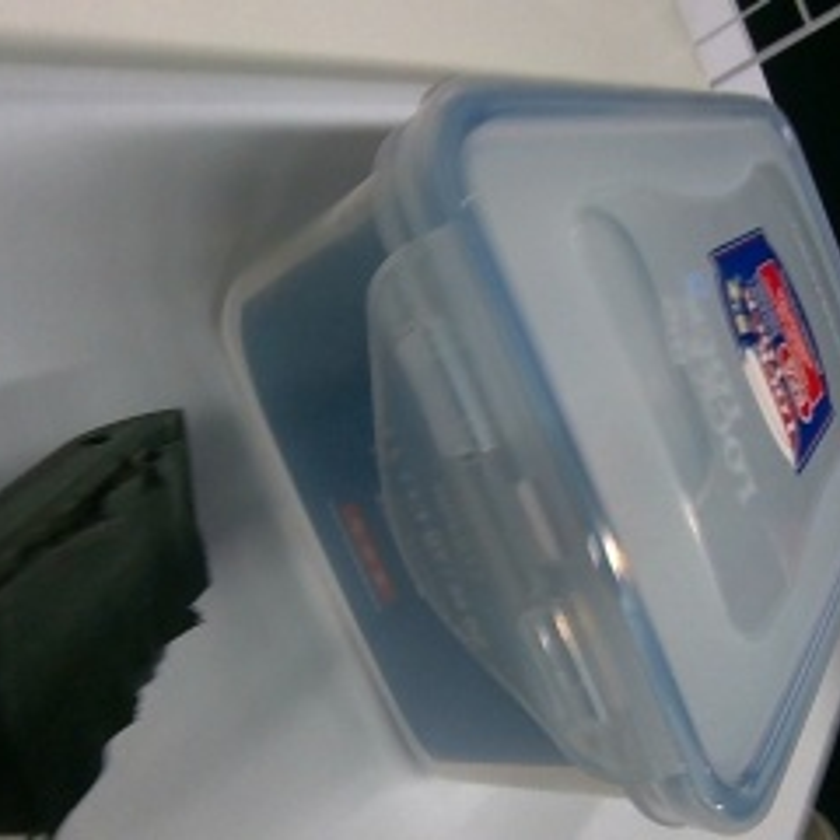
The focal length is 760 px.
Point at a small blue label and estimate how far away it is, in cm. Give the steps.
Location: (761, 302)
Edges: (735, 238), (814, 448)
Apparent size = √((814 - 735)² + (448 - 238)²) = 224 px
Physical size ≈ 5.3 cm
Depth = focal length × physical size / apparent size = 760 × 5.3 / 224 = 18.0 cm
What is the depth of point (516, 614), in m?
0.102
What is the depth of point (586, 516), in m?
0.092
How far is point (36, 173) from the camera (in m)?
0.125
